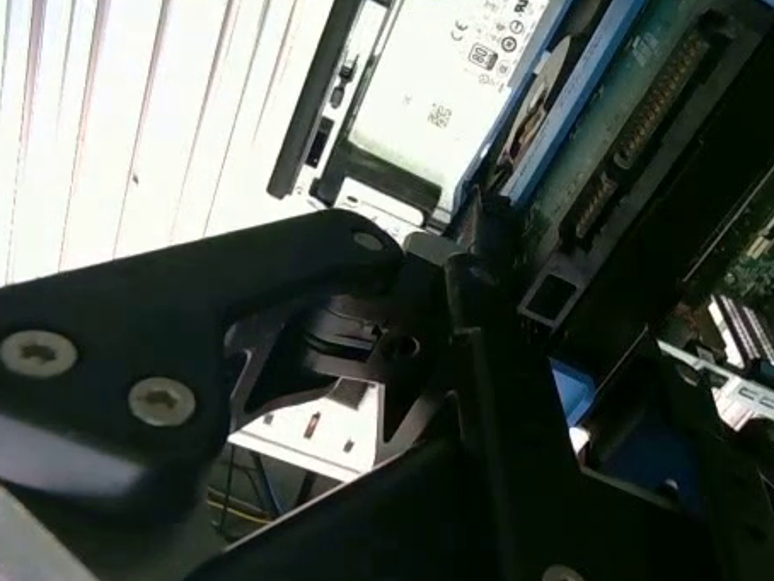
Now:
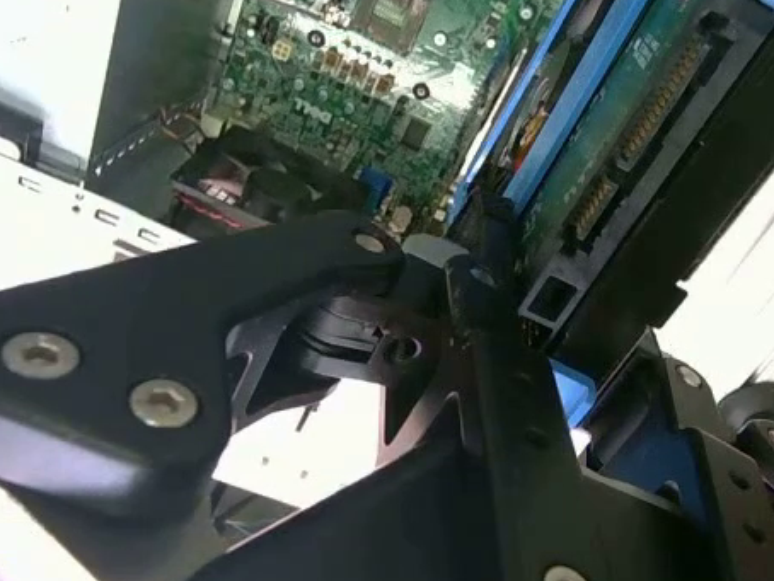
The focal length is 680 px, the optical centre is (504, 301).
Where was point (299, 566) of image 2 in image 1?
on the gripper
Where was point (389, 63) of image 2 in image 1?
hidden
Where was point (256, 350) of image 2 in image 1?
on the gripper
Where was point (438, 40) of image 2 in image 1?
hidden
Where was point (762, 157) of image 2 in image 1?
on the gripper
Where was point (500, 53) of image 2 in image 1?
out of view
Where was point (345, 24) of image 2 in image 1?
hidden
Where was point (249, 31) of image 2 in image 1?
hidden
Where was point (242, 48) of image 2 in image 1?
hidden
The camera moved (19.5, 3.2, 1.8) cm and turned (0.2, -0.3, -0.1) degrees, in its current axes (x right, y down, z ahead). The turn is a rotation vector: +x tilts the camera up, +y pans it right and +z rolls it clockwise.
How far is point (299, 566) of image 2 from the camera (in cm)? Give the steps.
Match in image 1: it moves with the camera, so can't triangulate
Depth ≈ 6.2 cm
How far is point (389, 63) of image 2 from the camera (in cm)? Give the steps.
Match in image 1: hidden, so can't triangulate
Depth ≈ 43.9 cm
